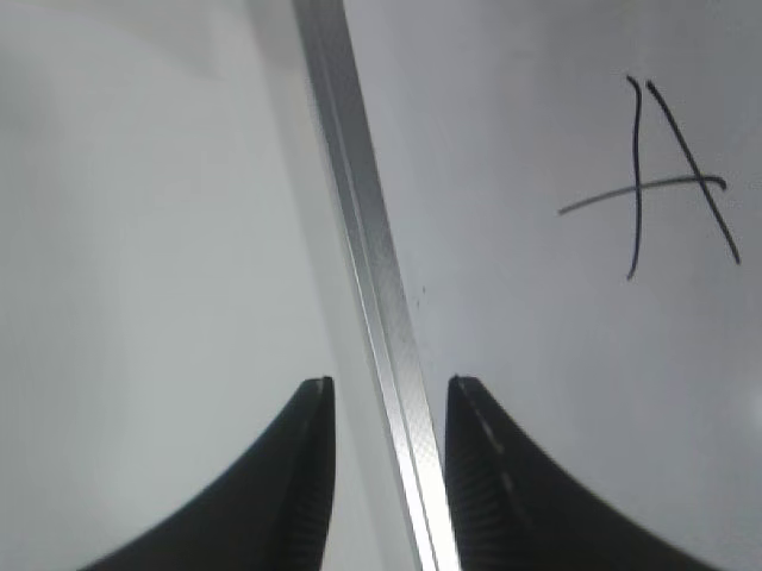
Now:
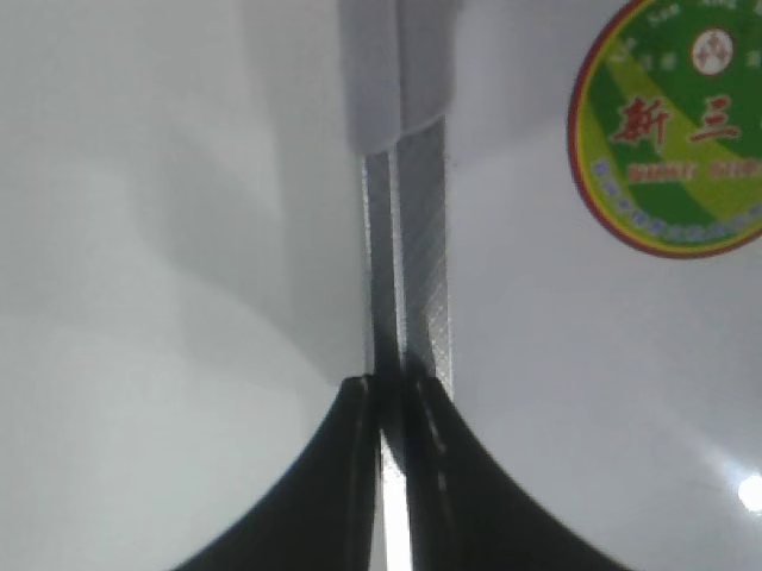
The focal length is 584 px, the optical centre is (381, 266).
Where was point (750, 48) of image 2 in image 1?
out of view
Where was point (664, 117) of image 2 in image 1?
out of view
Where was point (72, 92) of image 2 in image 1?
out of view
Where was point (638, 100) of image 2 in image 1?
out of view
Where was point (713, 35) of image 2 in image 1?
out of view
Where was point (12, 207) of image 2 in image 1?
out of view
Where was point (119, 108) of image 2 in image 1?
out of view
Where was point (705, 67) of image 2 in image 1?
out of view
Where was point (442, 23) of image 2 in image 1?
out of view
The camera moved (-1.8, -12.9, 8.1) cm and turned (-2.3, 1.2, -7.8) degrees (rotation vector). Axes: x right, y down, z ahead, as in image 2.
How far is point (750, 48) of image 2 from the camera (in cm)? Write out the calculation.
Same point in image 1: out of view, so can't triangulate
Depth by eye ≈ 10.6 cm
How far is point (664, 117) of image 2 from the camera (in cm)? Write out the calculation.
Same point in image 1: out of view, so can't triangulate
Depth by eye ≈ 10.8 cm
